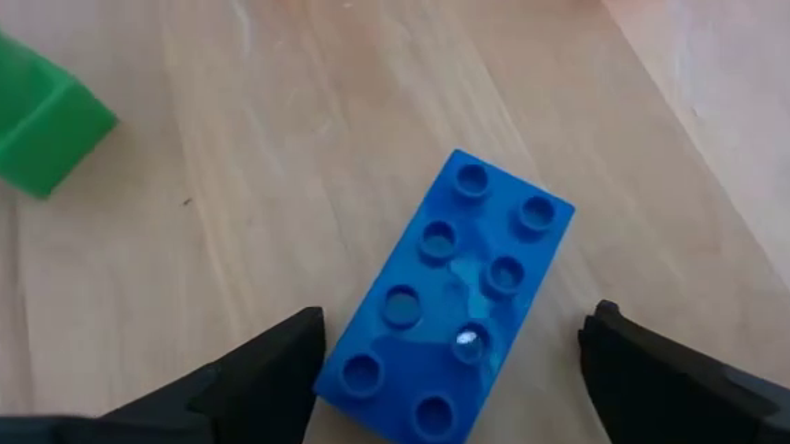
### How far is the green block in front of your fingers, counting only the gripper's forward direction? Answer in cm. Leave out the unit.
0.8

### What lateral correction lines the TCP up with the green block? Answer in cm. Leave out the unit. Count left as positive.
9.4

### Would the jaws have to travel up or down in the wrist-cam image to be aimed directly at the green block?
up

